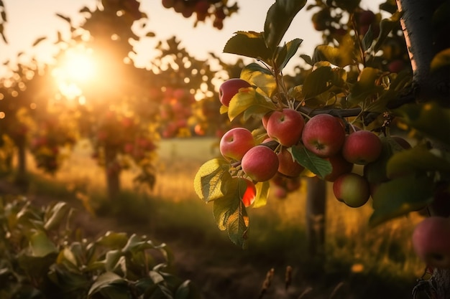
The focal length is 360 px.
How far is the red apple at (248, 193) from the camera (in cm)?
84.0
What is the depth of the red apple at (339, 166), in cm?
75.7
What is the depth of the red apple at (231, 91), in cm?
84.0
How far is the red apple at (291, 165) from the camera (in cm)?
77.7
